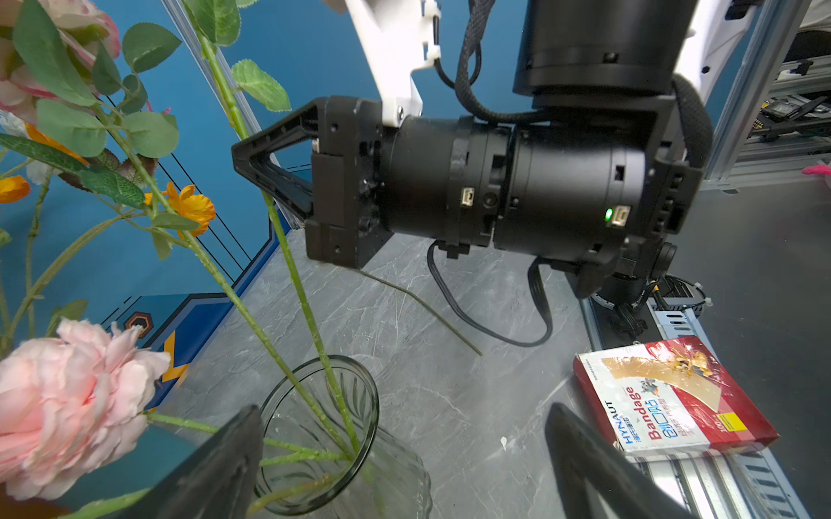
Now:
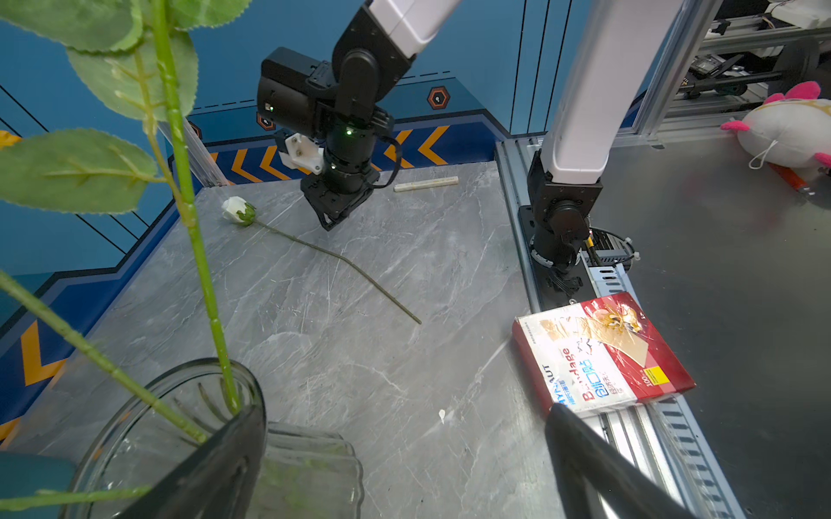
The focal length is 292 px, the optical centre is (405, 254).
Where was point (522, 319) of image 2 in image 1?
[583, 356]
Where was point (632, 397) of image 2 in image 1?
[704, 441]
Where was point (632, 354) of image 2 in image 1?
[703, 397]
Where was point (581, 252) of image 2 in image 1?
[645, 296]
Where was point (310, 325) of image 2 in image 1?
[380, 349]
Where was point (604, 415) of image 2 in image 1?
[676, 461]
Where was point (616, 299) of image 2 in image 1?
[684, 342]
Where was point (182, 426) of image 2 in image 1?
[311, 406]
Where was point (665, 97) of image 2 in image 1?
[734, 140]
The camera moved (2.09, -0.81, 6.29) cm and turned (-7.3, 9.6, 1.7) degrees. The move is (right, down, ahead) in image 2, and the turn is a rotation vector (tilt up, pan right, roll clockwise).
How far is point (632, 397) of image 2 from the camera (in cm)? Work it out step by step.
Match in image 1: (704, 441)
Lens distortion: small, but non-square pixels can throw off triangulation
Depth ≈ 27.8 cm
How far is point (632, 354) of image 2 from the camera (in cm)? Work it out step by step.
Match in image 1: (703, 397)
Lens distortion: small, but non-square pixels can throw off triangulation
Depth ≈ 30.1 cm
